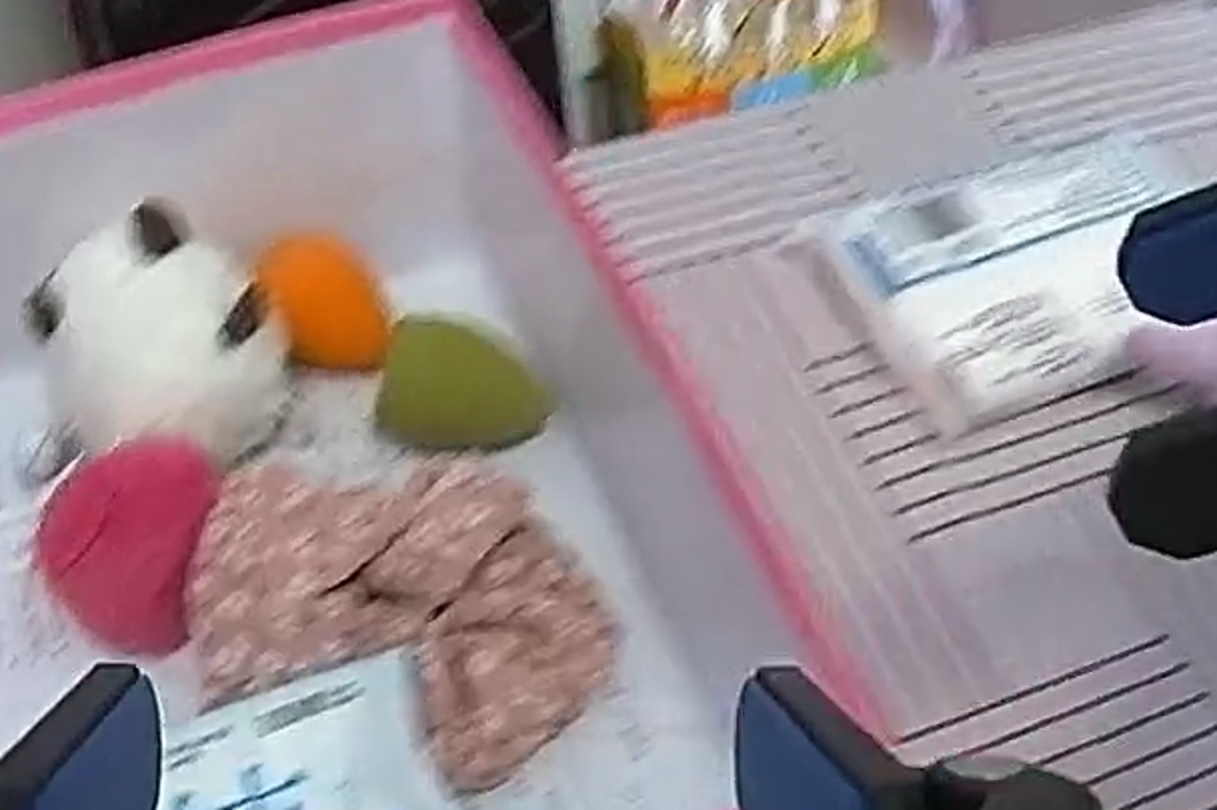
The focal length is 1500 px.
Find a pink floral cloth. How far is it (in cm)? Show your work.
Location: (307, 573)
Edges: (204, 528), (606, 677)
Size in pixels = sqrt((606 - 204)**2 + (677 - 528)**2) = 429 px
True size ~ 11.1 cm
Distance = focal length * true size / size in pixels = 1500 * 11.1 / 429 = 38.8 cm
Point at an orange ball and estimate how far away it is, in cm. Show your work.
Location: (329, 303)
Edges: (296, 234), (357, 368)
Size in pixels = sqrt((357 - 296)**2 + (368 - 234)**2) = 147 px
True size ~ 4.7 cm
Distance = focal length * true size / size in pixels = 1500 * 4.7 / 147 = 48.0 cm
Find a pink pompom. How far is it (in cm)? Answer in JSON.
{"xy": [119, 529], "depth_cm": 39.8}
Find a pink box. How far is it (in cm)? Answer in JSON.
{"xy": [385, 123], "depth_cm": 47.2}
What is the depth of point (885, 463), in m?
0.438
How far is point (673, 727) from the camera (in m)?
0.377
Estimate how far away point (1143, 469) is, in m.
0.155
